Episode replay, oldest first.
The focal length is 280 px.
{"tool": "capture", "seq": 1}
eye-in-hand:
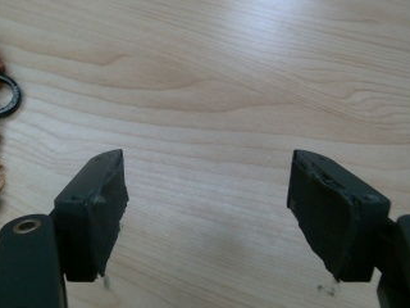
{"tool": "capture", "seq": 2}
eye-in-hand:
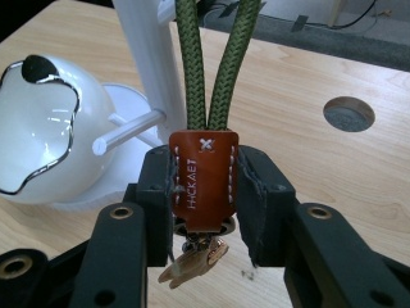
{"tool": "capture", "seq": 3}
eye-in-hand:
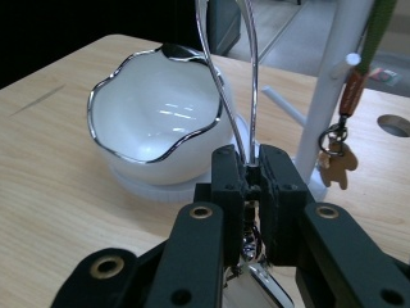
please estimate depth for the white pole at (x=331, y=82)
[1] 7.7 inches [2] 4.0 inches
1

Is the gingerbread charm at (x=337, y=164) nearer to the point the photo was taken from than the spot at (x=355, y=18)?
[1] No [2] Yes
1

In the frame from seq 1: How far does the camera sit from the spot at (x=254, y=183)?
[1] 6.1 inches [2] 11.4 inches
1

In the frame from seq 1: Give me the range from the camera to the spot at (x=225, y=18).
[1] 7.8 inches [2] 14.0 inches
1

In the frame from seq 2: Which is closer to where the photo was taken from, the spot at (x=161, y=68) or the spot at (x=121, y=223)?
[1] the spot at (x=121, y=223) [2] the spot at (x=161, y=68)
1

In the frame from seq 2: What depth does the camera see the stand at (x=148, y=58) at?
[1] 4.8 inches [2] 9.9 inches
1

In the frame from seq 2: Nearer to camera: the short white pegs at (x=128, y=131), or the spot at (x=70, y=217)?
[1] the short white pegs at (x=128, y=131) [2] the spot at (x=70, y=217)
1

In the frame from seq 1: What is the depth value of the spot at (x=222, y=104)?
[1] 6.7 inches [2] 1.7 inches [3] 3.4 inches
1

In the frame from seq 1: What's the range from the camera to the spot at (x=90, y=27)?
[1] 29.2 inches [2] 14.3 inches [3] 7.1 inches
3

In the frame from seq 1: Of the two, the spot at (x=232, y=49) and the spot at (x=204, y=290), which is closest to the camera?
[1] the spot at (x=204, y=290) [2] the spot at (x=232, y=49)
1

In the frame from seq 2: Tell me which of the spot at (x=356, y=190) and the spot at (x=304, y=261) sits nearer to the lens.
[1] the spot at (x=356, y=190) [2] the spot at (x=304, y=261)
2

